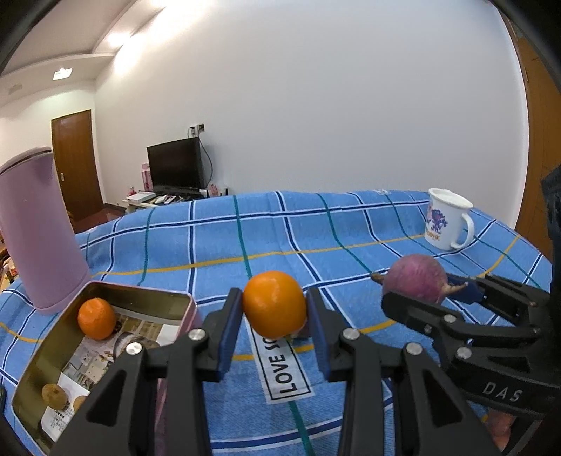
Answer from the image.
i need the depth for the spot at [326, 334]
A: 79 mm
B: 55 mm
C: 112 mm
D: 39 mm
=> A
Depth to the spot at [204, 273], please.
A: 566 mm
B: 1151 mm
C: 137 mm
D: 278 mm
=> D
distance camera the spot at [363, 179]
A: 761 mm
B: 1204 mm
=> B
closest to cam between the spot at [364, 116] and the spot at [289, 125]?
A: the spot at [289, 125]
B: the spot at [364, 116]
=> B
